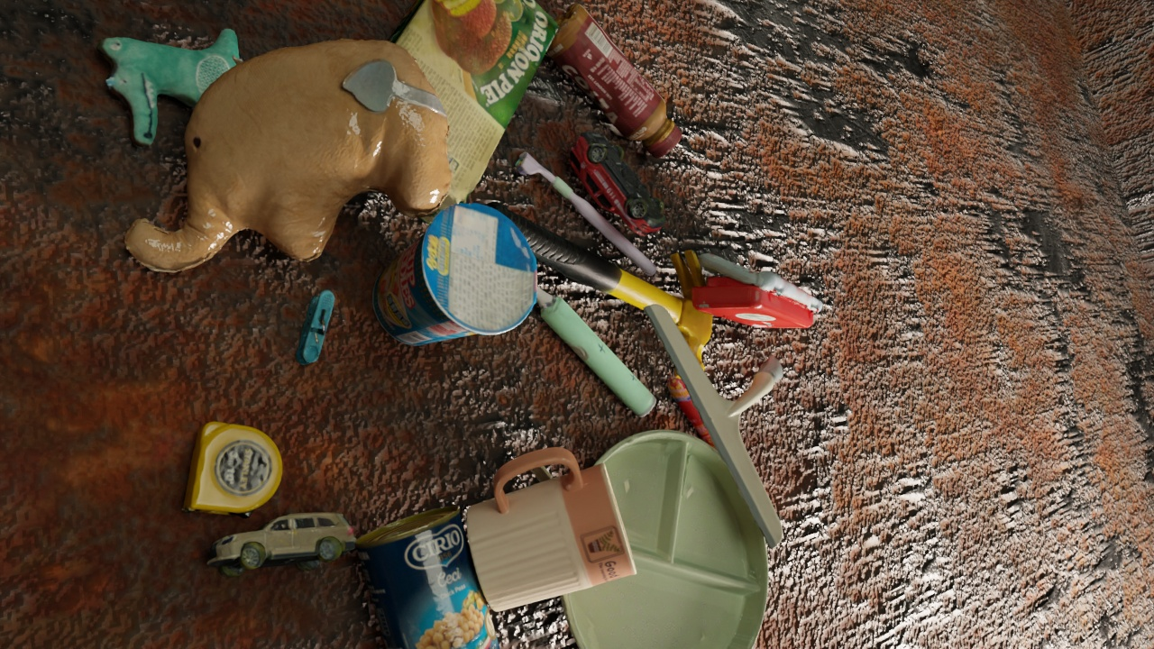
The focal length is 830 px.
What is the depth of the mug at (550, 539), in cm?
59.5
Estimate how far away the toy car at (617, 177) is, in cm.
81.0
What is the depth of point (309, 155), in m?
0.52
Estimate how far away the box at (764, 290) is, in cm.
86.6
